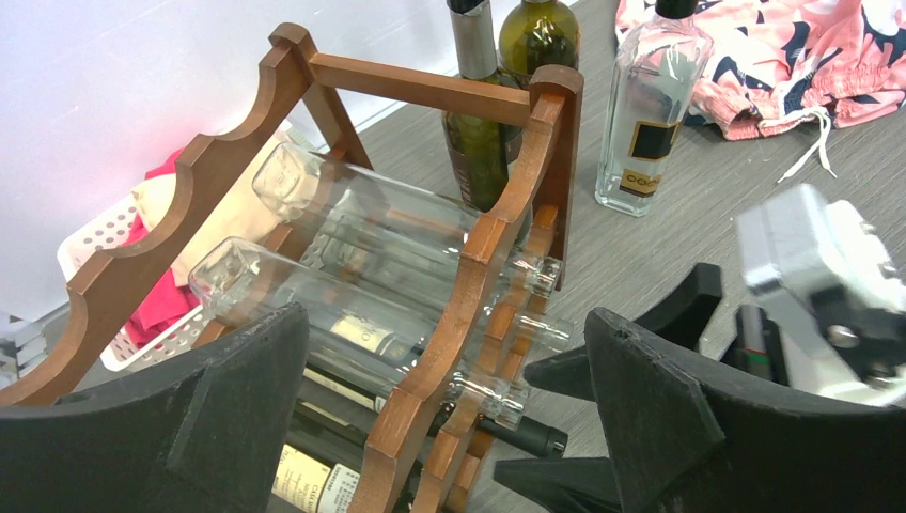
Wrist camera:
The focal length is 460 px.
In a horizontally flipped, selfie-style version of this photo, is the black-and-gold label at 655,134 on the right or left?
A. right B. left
B. left
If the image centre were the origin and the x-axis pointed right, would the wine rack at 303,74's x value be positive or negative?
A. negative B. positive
A. negative
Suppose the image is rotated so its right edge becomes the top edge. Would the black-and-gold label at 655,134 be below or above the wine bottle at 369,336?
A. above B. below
A. above
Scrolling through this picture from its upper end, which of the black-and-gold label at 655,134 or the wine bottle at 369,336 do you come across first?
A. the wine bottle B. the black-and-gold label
B. the black-and-gold label
